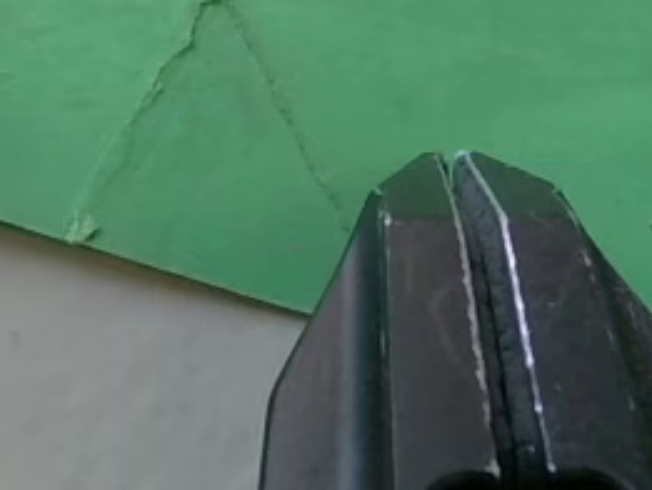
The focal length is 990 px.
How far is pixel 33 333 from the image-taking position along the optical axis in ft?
0.317

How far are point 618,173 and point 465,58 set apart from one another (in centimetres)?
2.1

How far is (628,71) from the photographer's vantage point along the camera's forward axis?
4.19 inches

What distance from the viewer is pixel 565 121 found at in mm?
104

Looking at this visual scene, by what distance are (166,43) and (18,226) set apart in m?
0.026

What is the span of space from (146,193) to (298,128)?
18mm

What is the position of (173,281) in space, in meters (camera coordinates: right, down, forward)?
(-0.015, 0.003, 0.098)

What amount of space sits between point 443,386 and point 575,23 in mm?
60

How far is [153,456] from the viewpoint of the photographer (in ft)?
0.301

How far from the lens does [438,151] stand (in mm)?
102

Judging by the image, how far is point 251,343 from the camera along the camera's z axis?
96 mm

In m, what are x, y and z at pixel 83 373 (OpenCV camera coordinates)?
(-0.023, 0.012, 0.095)

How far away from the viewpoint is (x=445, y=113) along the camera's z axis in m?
0.104

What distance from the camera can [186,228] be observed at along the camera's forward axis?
9.9cm

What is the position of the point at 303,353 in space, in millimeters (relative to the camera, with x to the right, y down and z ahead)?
(-2, 8, 74)

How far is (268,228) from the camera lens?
0.325 feet

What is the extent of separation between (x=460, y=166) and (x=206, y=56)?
0.034 m
